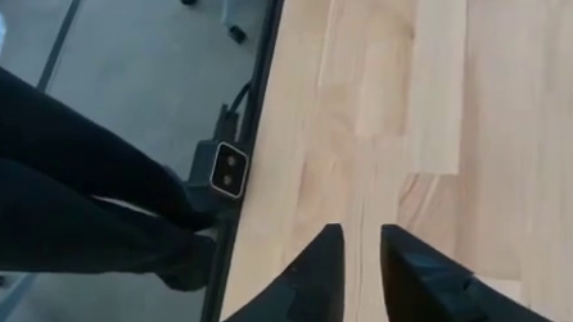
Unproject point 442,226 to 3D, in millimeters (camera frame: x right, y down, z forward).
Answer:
(122, 51, 313)

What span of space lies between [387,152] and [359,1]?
0.17 m

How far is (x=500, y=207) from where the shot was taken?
0.30m

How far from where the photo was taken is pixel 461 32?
1.193ft

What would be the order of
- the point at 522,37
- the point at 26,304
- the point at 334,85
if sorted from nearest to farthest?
the point at 522,37 → the point at 334,85 → the point at 26,304

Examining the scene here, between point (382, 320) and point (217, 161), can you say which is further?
point (217, 161)

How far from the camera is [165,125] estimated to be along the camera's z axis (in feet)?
5.48

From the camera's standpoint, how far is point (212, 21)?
5.776 feet

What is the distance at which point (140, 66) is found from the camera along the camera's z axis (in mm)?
1859

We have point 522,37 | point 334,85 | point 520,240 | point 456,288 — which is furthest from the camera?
point 334,85

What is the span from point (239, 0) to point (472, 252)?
1.63 meters

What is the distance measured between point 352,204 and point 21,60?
2.46 meters

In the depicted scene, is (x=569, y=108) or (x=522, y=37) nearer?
(x=569, y=108)

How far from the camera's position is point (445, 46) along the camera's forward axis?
1.200ft

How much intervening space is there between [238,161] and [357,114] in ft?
0.39

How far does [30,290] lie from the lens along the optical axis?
1705 millimetres

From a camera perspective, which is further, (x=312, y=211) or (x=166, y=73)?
(x=166, y=73)

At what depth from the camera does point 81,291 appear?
5.219ft

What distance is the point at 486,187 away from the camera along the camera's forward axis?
0.31 m

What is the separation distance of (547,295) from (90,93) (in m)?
2.01

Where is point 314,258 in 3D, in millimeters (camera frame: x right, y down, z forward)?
(6, 19, 82)

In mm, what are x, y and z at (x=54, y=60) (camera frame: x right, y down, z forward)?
(-1133, -493, 2156)

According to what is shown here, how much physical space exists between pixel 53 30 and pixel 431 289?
2602 mm
